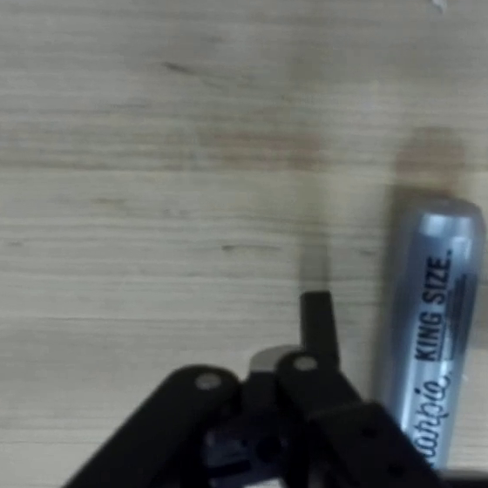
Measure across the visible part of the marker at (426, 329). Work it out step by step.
Actual span: about 2.1 cm
Edge pixels: (384, 323), (468, 336)
Span in the image = sqrt((468 - 384)^2 + (336 - 323)^2) = 85 px
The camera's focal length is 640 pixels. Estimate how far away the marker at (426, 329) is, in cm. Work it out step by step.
Depth = focal length * actual span / span in the image = 640 * 2.1 / 85 = 15.8 cm
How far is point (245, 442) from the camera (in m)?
0.116
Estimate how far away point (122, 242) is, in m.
0.168
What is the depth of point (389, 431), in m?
0.097
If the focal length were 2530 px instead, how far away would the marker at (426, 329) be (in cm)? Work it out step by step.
Depth = focal length * actual span / span in the image = 2530 * 2.1 / 85 = 62.5 cm
